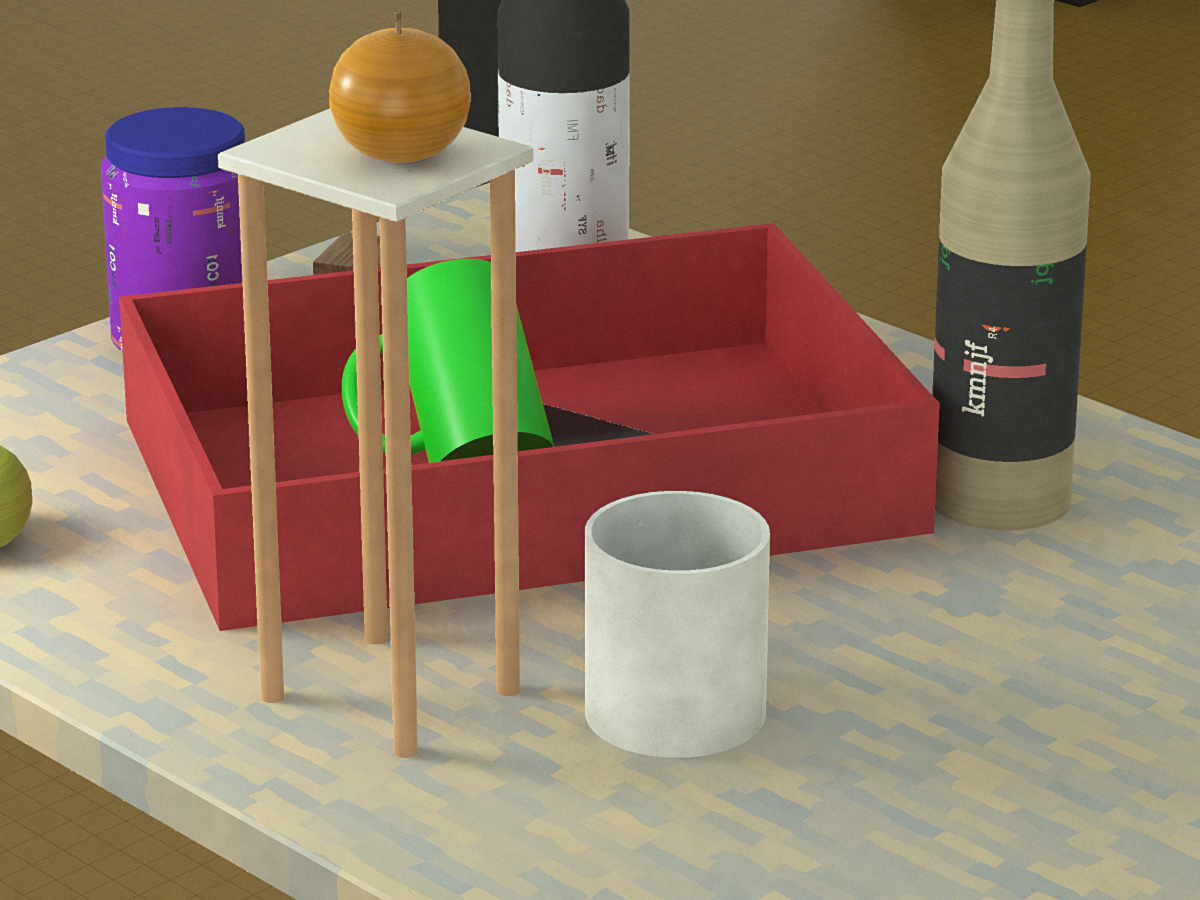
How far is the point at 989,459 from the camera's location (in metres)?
1.948

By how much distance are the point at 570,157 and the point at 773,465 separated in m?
0.310

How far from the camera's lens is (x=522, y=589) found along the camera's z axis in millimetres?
1903

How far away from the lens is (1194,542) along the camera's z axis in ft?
6.404

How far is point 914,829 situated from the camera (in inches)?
66.57

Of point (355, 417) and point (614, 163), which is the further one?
point (614, 163)

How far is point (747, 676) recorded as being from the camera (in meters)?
1.748

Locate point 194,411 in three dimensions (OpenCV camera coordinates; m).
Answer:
(-0.226, -0.021, 2.091)

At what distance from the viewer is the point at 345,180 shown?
1650 mm

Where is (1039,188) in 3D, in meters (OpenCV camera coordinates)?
(0.221, -0.132, 1.885)

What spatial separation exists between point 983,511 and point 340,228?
7.900 ft

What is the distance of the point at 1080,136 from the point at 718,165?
0.456 metres

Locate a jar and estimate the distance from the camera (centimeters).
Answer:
(169,204), 210.3 centimeters

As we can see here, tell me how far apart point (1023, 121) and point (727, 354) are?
33.2 centimetres

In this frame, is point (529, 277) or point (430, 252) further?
point (430, 252)

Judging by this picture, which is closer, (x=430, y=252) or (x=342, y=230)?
(x=430, y=252)

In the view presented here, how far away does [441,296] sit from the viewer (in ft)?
6.496

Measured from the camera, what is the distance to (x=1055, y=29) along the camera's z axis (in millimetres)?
4935
